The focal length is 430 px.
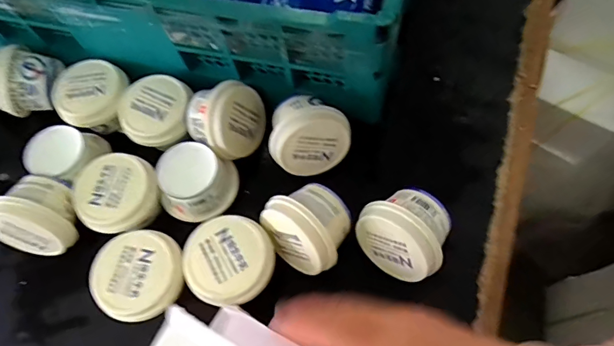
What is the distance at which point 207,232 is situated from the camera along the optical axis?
420 millimetres

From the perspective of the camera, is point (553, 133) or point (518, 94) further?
point (553, 133)

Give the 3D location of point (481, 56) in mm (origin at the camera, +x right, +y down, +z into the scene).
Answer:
(224, -150, 546)

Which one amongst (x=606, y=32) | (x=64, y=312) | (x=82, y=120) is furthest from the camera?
(x=606, y=32)

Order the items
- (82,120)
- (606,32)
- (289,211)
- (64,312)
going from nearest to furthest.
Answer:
(289,211), (64,312), (82,120), (606,32)

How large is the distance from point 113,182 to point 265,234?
6.80 inches

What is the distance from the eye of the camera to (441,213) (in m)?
0.403

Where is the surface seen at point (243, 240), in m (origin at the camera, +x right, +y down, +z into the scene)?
(-0.061, 0.065, 0.412)

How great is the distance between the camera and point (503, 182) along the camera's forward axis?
1.569 ft

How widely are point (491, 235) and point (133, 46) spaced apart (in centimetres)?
44.6

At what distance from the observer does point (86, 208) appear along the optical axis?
44.1 centimetres

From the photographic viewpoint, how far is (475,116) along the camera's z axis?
50.8 centimetres

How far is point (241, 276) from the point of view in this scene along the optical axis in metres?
0.401

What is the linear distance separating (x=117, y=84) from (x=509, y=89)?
0.475 meters

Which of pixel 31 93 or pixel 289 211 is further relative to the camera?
pixel 31 93

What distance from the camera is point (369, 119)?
0.506 metres

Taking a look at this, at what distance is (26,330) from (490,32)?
65.8 cm

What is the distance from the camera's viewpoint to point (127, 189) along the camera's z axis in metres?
0.447

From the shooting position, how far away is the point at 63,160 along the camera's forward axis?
47.1 cm

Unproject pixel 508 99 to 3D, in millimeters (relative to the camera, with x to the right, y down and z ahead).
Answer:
(244, -89, 517)

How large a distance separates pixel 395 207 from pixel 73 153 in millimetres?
355

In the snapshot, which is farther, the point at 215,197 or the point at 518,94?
the point at 518,94

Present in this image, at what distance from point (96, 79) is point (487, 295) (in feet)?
1.634
